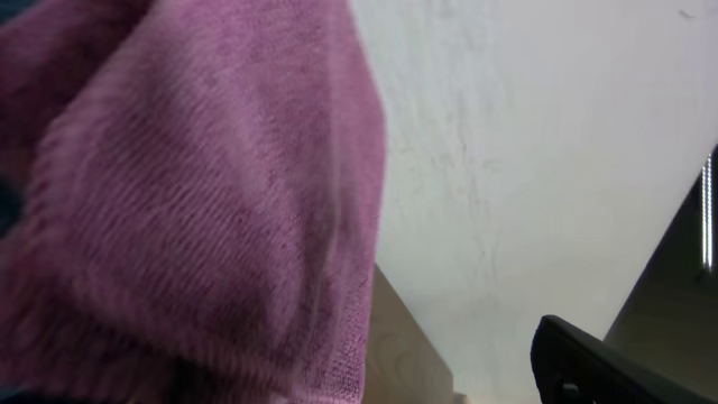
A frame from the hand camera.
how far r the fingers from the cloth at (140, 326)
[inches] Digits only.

2.0

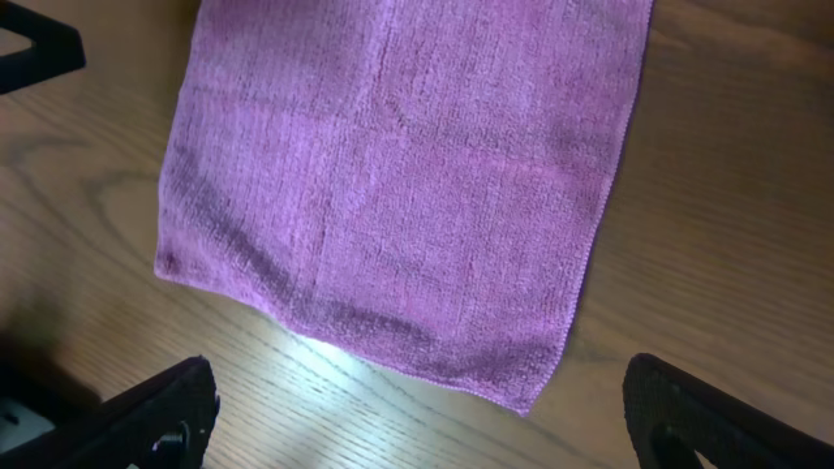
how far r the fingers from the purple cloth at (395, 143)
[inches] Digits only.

7.9

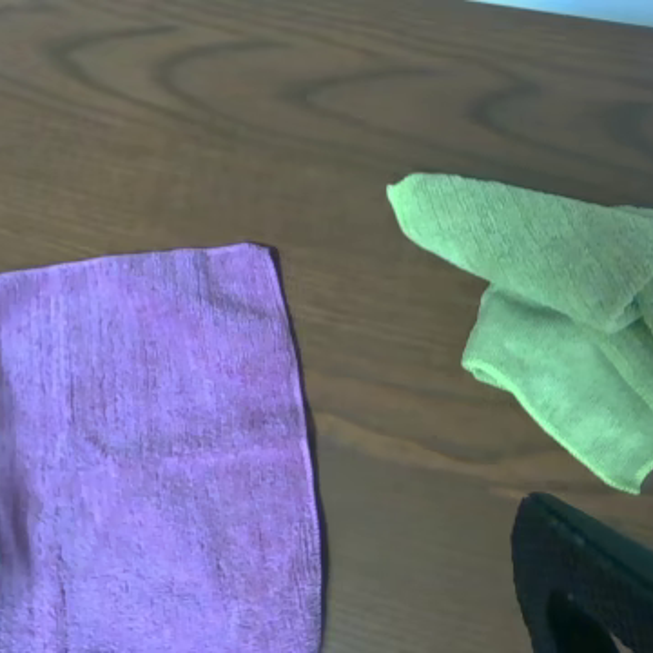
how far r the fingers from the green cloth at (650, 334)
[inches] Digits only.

13.7

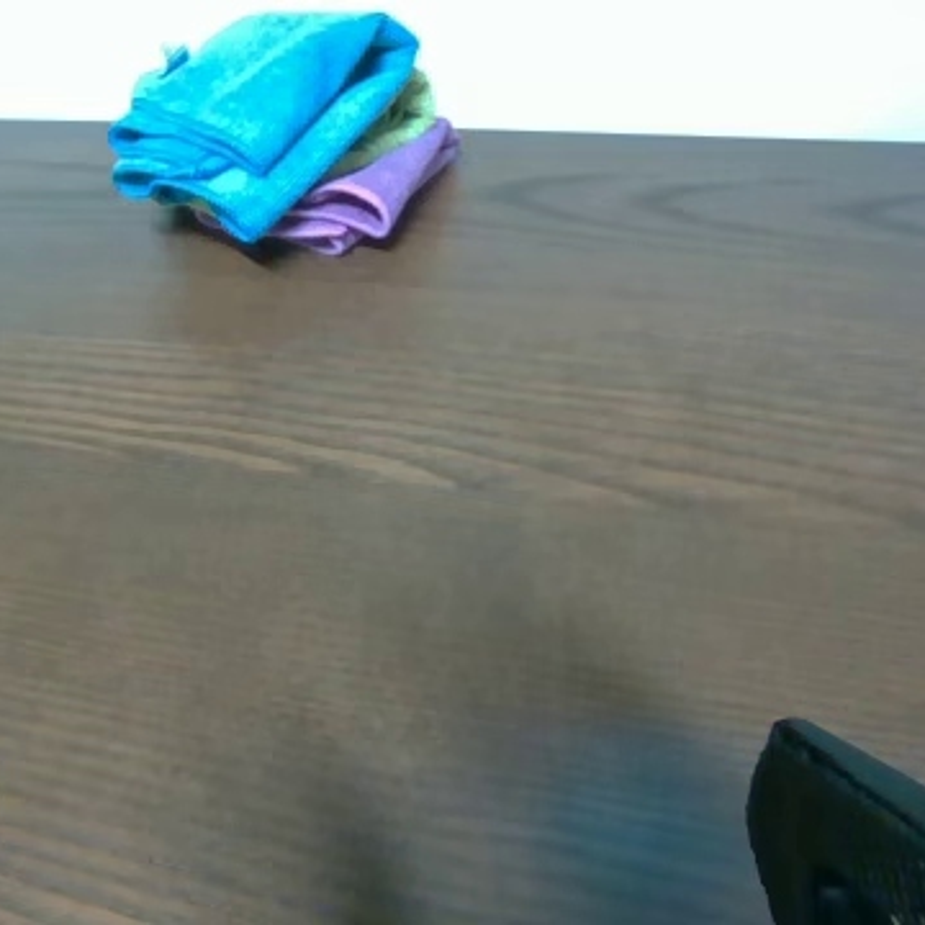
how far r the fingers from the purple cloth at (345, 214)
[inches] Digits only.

15.2

